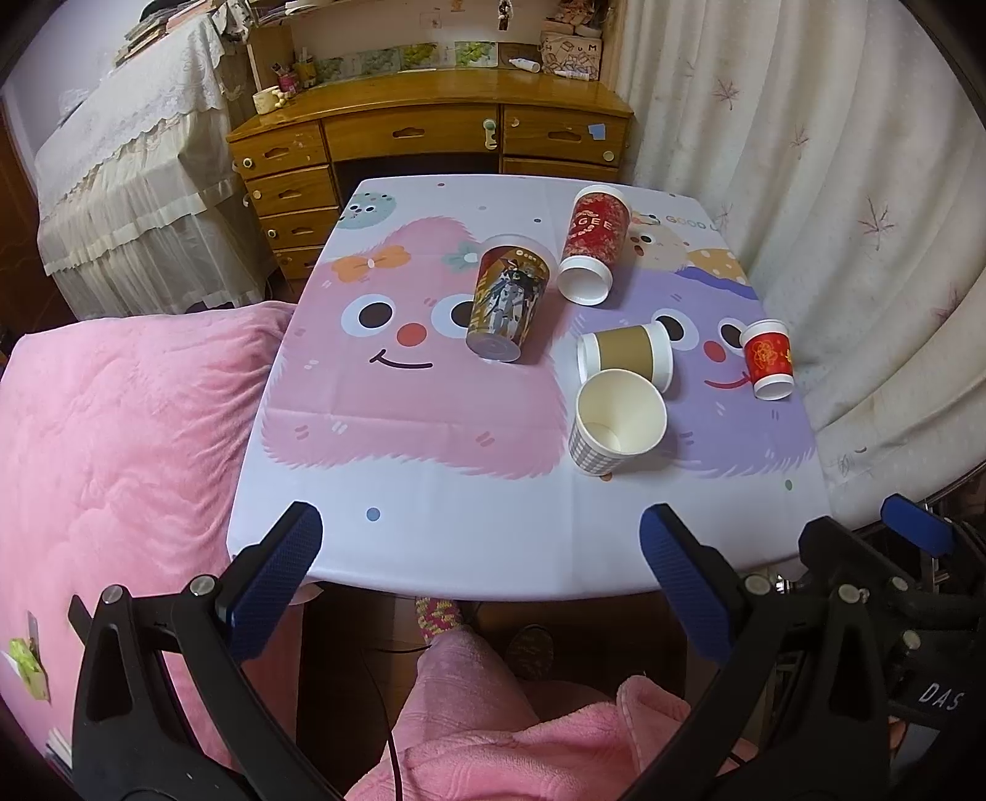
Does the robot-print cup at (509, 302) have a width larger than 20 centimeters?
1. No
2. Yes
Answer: 1. No
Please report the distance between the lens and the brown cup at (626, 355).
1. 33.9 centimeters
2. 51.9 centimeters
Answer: 1. 33.9 centimeters
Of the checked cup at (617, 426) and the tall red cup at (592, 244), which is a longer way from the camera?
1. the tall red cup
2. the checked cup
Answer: 1. the tall red cup
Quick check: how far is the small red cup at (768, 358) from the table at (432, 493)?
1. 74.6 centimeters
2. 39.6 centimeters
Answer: 2. 39.6 centimeters
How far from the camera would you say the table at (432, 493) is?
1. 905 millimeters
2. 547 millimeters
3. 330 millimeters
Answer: 3. 330 millimeters
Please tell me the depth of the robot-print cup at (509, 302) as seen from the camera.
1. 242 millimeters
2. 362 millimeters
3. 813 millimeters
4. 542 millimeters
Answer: 2. 362 millimeters
